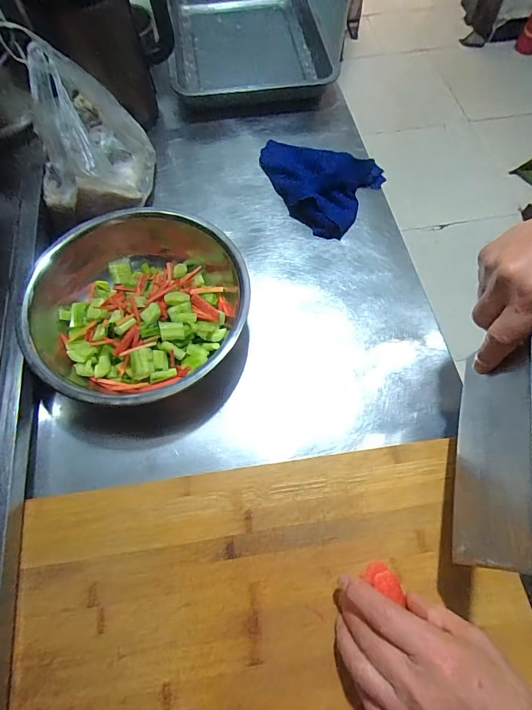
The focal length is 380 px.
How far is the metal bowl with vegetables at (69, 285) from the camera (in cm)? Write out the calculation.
Edge pixels: (20, 308), (249, 306)
Real span ≈ 28.0 cm
Apparent span = √((249 − 20)² + (308 − 306)²) = 229 px
Depth = focal length × real span ÷ apparent span = 380 × 28.0 ÷ 229 = 46.5 cm
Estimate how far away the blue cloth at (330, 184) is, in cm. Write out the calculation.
Edge pixels: (262, 148), (356, 218)
Real span ≈ 18.2 cm
Apparent span = √((356 − 262)² + (218 − 148)²) = 117 px
Depth = focal length × real span ÷ apparent span = 380 × 18.2 ÷ 117 = 59.1 cm
